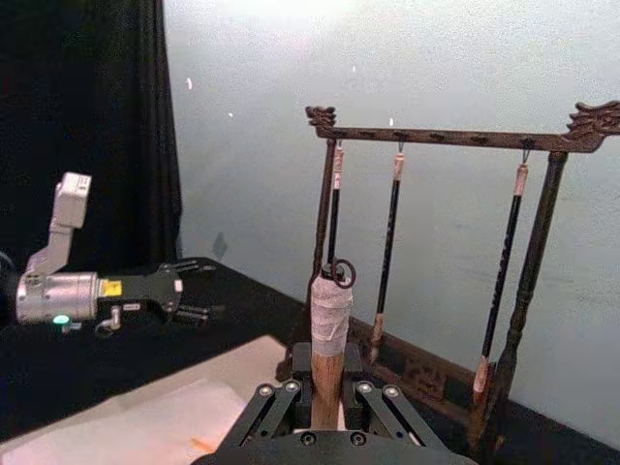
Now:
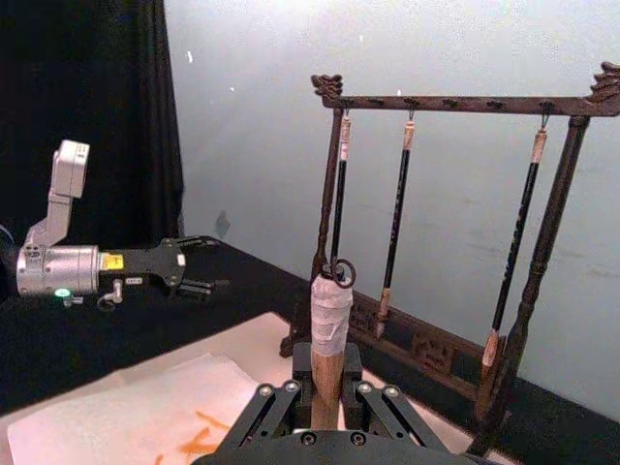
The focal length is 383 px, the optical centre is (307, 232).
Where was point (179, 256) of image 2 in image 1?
[177, 281]
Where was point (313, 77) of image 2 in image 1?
[307, 109]
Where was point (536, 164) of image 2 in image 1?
[518, 196]
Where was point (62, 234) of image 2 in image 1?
[62, 263]
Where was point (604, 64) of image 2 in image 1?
[578, 105]
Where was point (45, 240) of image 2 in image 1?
[45, 268]
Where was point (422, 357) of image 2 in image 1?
[416, 383]
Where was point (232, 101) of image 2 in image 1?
[230, 127]
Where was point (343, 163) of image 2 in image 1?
[336, 191]
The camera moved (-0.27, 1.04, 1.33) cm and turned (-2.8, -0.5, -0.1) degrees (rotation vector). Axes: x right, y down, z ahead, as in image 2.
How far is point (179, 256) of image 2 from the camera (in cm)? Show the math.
Match in image 1: (177, 281)
Lens distortion: small
Without the rotation = (177, 281) rotated by (2.8, 0.5, 0.1) degrees = (181, 262)
Disparity in y = 262 - 256 = 6 px, too small to triangulate
Estimated depth ~ 48.5 cm
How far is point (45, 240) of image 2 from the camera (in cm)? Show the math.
Match in image 1: (45, 268)
Lens distortion: small
Without the rotation = (45, 268) rotated by (2.8, 0.5, 0.1) degrees = (51, 249)
Disparity in y = 249 - 240 = 9 px, too small to triangulate
Estimated depth ~ 39.2 cm
